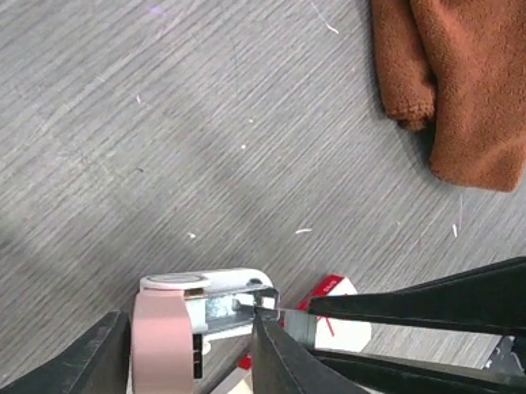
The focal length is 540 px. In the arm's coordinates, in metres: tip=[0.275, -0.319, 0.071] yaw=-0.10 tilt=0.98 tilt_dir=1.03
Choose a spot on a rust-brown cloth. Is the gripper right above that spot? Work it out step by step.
Rust-brown cloth: pixel (502, 37)
Where the gripper would land: (106, 304)
Error right in the picture ≈ 0.181 m
Error up in the picture ≈ 0.124 m
Picture right, in the arm's axes = (cos(yaw), sin(yaw)) = (cos(-0.10), sin(-0.10)) = (0.995, -0.100)
Picture up, in the arm's axes = (-sin(yaw), cos(yaw)) = (0.100, 0.995)
Move = error right * picture right + error up * picture up = 0.181 * (0.995, -0.100) + 0.124 * (0.100, 0.995) = (0.192, 0.105) m
New position = tip + move = (0.275, -0.319) + (0.192, 0.105) = (0.467, -0.214) m
Distance to move = sqrt(0.192^2 + 0.105^2) = 0.219 m
Lined up (within 0.02 m)? 0.219 >= 0.02, so no
